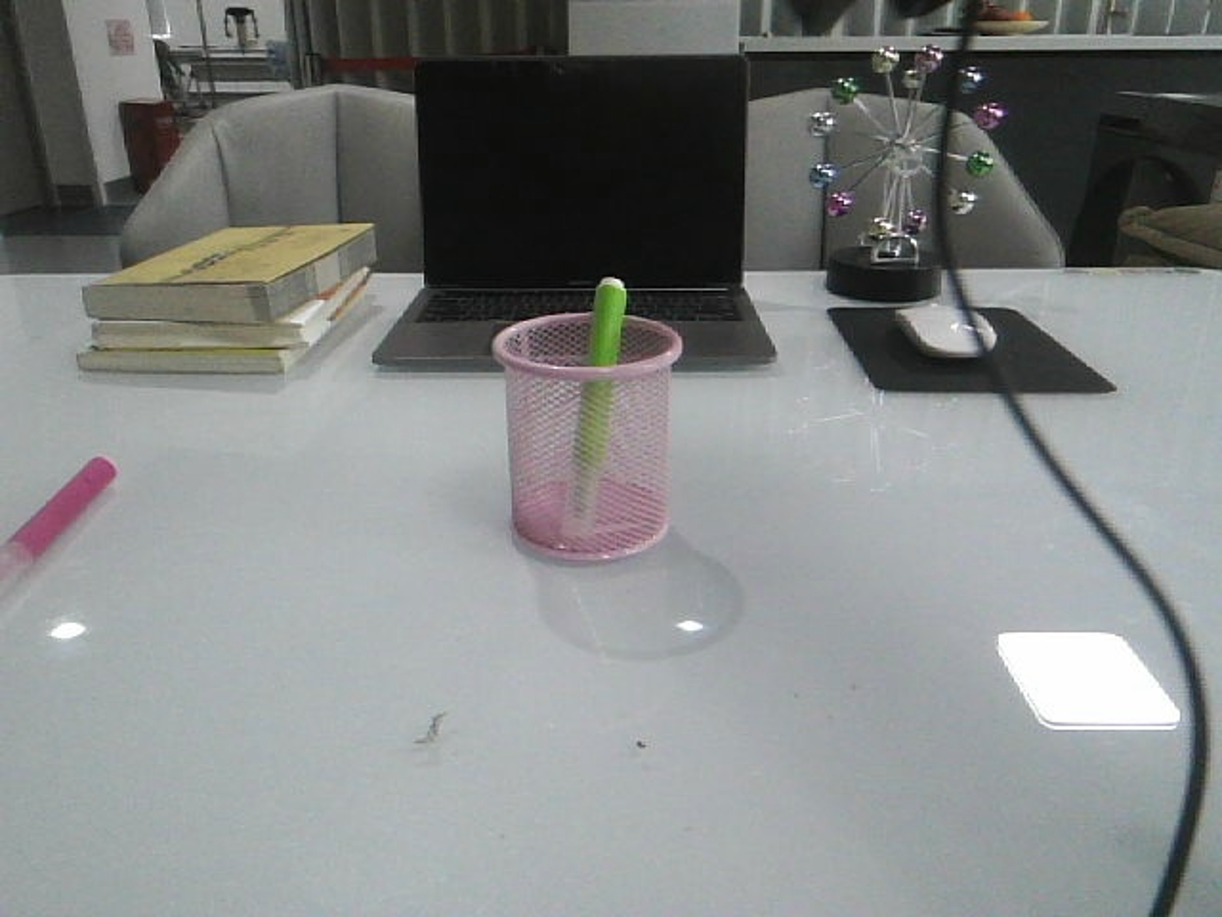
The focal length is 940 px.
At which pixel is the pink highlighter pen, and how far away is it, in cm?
(33, 535), 44.4 cm
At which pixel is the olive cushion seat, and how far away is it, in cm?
(1192, 234), 155.3 cm
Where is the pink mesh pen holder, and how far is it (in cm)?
(590, 453), 42.9 cm
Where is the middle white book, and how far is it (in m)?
(302, 327), 0.702 m
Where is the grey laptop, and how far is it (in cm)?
(552, 186), 86.7 cm
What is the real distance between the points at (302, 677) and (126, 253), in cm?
92.6
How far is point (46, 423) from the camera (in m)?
0.609
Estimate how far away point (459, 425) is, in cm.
60.6
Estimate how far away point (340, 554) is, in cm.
45.8
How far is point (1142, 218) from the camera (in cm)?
167.2
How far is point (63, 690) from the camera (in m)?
0.366
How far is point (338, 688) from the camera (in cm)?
36.6
